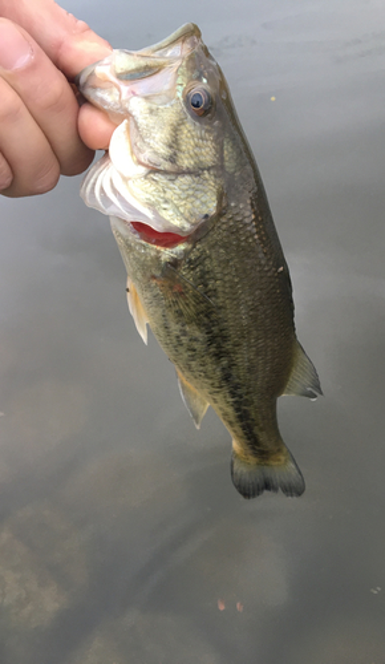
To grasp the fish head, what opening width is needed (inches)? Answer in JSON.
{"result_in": 2.6}

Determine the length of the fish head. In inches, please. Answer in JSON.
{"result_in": 3.9}

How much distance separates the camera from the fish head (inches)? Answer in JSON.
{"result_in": 9.7}

